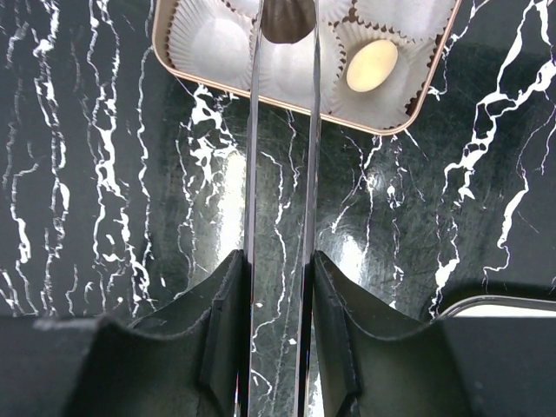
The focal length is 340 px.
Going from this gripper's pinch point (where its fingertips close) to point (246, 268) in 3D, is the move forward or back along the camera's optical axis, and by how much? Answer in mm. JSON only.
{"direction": "back", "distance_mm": 24}

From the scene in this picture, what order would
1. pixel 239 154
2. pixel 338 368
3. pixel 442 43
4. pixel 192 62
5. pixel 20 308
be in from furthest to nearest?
pixel 20 308
pixel 239 154
pixel 192 62
pixel 442 43
pixel 338 368

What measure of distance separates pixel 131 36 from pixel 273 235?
21.2cm

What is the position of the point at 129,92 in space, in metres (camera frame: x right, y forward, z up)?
(-0.137, 0.304, 0.108)

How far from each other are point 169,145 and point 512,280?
0.32 m

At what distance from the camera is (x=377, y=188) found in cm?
28.1

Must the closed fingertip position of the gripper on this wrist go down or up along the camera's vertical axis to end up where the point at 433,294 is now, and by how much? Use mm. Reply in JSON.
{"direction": "down", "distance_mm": 52}

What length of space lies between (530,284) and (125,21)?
0.41 m

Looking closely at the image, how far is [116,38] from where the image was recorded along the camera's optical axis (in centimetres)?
29.4

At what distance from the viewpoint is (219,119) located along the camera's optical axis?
0.962ft

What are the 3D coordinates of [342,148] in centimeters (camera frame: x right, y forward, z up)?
(5.0, 27.9, 5.2)

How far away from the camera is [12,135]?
0.34 meters

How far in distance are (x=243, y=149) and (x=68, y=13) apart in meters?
0.20

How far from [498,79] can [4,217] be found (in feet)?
1.60

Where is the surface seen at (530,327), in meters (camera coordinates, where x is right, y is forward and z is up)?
(0.024, 0.033, -0.011)

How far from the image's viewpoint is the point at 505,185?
0.857 feet

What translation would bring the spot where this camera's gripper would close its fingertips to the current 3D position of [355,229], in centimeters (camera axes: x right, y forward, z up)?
(6.6, 14.4, 0.4)

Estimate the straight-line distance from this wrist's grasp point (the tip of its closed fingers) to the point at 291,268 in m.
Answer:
0.17

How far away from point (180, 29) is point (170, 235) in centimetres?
18.1

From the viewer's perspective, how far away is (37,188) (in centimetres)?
34.9

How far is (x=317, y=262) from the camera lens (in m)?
0.12

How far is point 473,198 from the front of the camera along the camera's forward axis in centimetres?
26.8

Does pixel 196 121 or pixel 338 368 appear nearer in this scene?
pixel 338 368

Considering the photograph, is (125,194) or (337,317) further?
(125,194)

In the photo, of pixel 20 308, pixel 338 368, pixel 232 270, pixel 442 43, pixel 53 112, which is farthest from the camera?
pixel 20 308

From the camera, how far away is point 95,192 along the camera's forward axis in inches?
13.23

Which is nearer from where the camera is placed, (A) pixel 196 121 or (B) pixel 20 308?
(A) pixel 196 121
